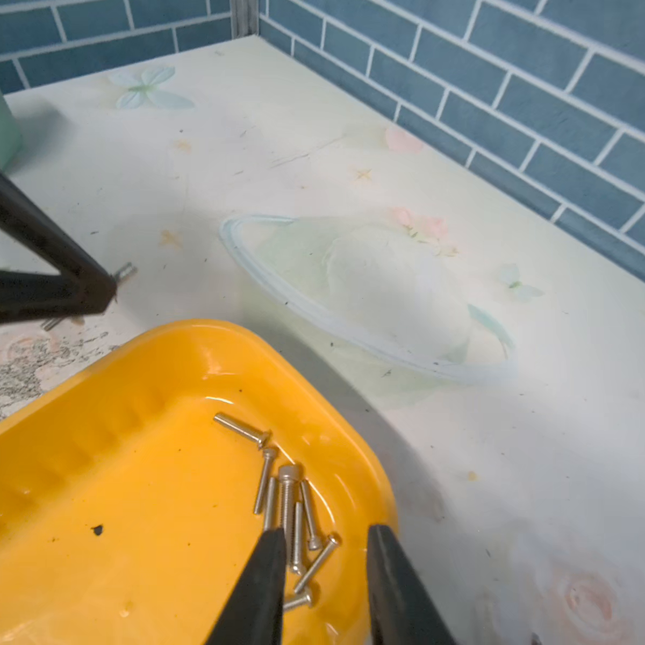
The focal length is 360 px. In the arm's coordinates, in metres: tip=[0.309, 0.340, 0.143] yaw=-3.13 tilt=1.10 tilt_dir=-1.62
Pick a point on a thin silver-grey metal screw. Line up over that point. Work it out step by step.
Thin silver-grey metal screw: at (331, 540)
Going straight down, the gripper lands at: (287, 581)
Gap right in the picture ≈ 0.023 m
Gap up in the picture ≈ 0.018 m
Picture right, in the arm's axes = (cos(yaw), sin(yaw)) = (cos(-3.13), sin(-3.13)) = (-1.000, -0.012)
Picture up, in the arm's axes = (-sin(yaw), cos(yaw)) = (0.012, -1.000)
Move = gap right × picture right + gap up × picture up = 0.023 × (-1.000, -0.012) + 0.018 × (0.012, -1.000) = (-0.023, -0.018) m
New position = tip + move = (0.309, 0.340) + (-0.023, -0.018) = (0.286, 0.322) m
Length of the move = √((-0.023)² + (-0.018)²) = 0.029 m
Lined up before the move (within 0.02 m)? 0.029 ≥ 0.02, so no
